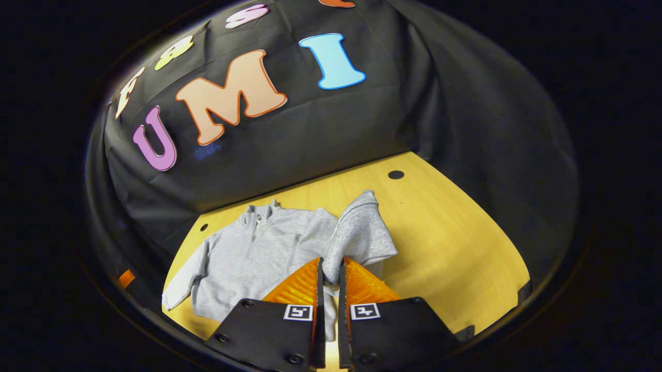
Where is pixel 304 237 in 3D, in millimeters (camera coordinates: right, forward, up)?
(-64, 386, -131)

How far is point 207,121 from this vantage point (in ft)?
1.379

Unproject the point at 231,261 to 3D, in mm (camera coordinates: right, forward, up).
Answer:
(-291, 381, -236)

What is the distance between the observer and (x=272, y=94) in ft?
1.471

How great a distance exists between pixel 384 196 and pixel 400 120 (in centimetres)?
36.4

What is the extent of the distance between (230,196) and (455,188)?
845mm

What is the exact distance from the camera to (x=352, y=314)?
56 millimetres

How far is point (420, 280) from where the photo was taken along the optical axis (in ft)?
0.775

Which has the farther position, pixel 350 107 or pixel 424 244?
pixel 350 107

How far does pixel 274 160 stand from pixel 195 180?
0.385 metres

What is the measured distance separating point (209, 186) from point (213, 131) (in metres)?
0.272

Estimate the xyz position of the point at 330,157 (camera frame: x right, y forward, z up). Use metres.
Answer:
(-0.002, 0.605, 0.139)

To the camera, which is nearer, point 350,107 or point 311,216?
point 311,216

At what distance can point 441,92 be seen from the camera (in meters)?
0.493

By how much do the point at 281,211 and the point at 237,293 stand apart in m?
0.315

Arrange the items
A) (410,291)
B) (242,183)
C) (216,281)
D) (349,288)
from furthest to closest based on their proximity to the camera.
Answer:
(242,183)
(216,281)
(410,291)
(349,288)

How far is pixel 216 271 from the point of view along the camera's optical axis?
1.159ft

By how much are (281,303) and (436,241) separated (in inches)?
13.89

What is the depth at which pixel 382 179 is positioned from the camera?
21.23 inches

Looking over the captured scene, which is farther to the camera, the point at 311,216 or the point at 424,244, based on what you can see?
the point at 311,216

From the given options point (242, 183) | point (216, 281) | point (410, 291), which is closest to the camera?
point (410, 291)

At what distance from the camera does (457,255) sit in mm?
245

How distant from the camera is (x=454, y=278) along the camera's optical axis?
0.678ft
